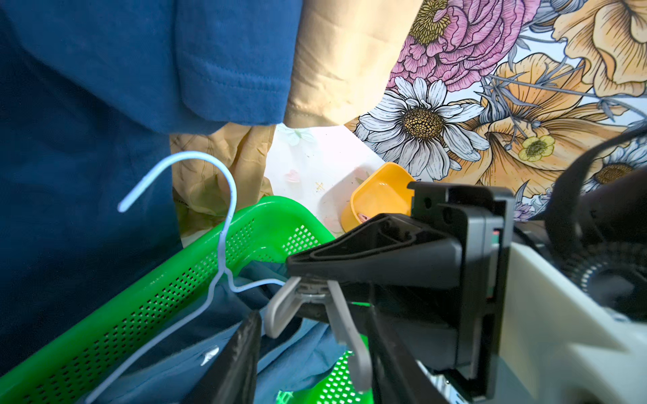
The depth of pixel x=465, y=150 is 60.6 centimetres.
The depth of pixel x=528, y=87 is 48.3 centimetres.
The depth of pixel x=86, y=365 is 20.5 centimetres.
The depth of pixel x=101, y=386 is 14.2 centimetres.
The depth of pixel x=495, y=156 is 57.6 centimetres.
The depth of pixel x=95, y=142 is 16.0 centimetres.
